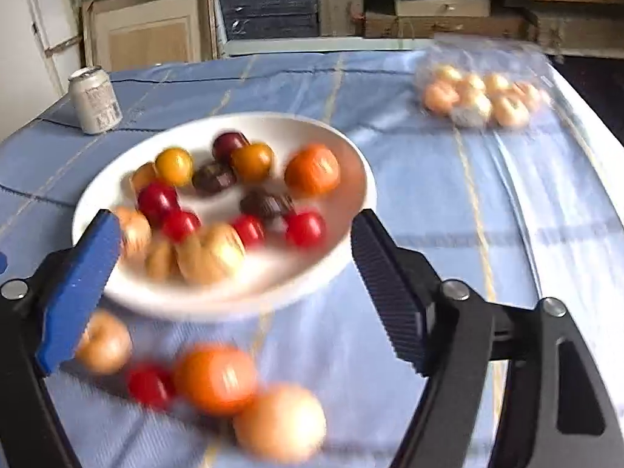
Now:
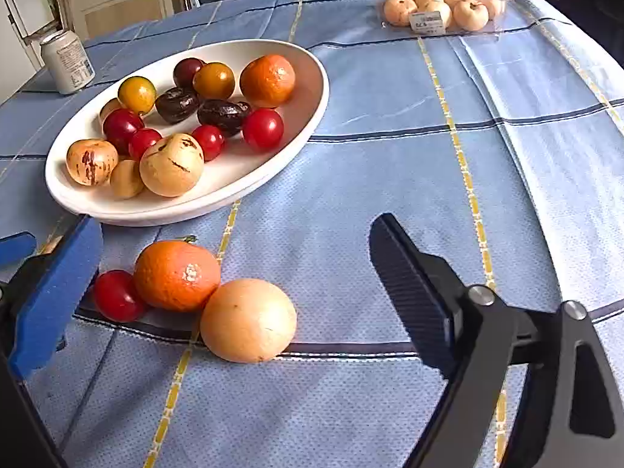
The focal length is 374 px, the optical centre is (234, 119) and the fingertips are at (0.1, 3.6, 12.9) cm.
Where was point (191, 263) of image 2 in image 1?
[229, 368]
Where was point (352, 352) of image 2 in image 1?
[369, 450]
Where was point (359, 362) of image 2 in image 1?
[375, 460]
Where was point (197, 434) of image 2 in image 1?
out of view
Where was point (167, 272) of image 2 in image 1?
[209, 378]
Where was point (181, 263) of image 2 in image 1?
[223, 370]
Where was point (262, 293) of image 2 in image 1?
[294, 397]
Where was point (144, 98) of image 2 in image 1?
[181, 171]
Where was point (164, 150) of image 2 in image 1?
[206, 245]
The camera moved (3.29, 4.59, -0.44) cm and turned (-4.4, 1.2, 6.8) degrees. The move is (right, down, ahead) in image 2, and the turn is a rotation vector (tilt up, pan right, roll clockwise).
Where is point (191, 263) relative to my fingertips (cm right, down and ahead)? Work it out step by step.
Same point in image 1: (229, 368)
Lens distortion: too large to triangulate
Depth: about 17.8 cm
Right of the camera: about -2.2 cm
Down from the camera: about 7.3 cm
From the fingertips = (right, down, depth) - fingertips = (-2.2, 7.3, 17.8) - (0.1, 3.6, 12.9) = (-2.3, 3.7, 4.9) cm
Between the fingers? no
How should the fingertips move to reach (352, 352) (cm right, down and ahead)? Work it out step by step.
Same point in image 1: (369, 450)
Lens distortion: too large to triangulate
Depth: about 14.7 cm
Right of the camera: about 5.7 cm
Down from the camera: about 11.2 cm
From the fingertips = (right, down, depth) - fingertips = (5.7, 11.2, 14.7) - (0.1, 3.6, 12.9) = (5.6, 7.6, 1.8) cm
Between the fingers? no
